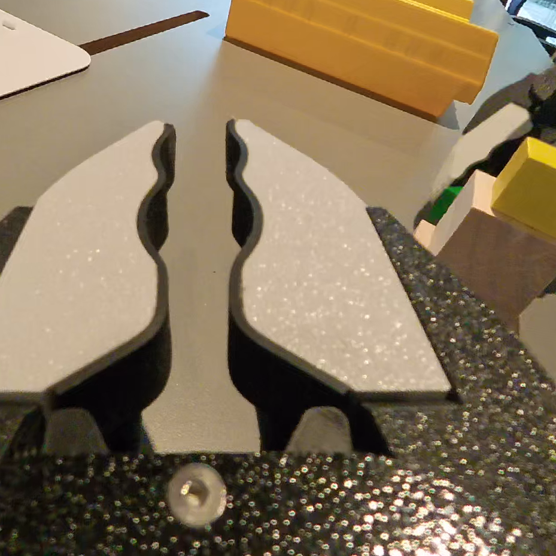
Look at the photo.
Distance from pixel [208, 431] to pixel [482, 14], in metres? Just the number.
1.761
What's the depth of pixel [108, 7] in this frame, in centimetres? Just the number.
46.8
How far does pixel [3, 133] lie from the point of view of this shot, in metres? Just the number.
0.262
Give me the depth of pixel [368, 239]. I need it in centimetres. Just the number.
9.3
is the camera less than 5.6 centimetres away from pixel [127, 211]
no
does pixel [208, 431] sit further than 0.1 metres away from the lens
yes
